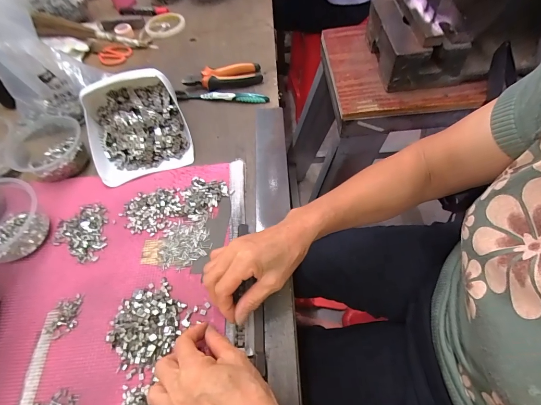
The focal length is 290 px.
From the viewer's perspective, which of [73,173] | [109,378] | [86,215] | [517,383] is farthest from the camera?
[73,173]

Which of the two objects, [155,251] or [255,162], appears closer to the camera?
[155,251]

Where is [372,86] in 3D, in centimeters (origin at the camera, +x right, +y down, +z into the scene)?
(20.7, -23.6, 59.4)

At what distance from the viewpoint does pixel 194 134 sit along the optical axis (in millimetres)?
507

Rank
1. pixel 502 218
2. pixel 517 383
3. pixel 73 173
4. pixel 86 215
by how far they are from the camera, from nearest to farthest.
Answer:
pixel 517 383 → pixel 502 218 → pixel 86 215 → pixel 73 173

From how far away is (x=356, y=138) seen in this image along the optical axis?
614 mm

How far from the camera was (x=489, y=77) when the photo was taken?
0.555 meters

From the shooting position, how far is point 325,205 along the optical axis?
0.348 m

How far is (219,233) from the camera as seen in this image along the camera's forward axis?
39.9 centimetres

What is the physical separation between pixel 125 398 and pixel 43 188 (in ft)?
1.156

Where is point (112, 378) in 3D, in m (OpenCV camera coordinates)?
(-0.171, 0.191, 0.318)

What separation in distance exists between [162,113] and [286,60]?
4.743 feet

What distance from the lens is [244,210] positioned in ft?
1.371

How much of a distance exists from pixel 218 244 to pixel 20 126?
46.8 centimetres

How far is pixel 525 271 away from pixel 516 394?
9.2cm

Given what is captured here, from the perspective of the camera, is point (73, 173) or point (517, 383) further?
point (73, 173)

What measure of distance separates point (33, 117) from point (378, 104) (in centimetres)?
64.3

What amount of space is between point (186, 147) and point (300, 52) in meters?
1.125

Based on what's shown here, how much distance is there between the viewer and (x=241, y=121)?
1.726 feet

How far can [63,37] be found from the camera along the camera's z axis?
676 mm

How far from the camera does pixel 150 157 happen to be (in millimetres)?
474

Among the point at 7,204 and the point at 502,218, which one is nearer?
the point at 502,218

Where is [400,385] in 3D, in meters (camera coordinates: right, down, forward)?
(0.193, 0.271, 0.435)
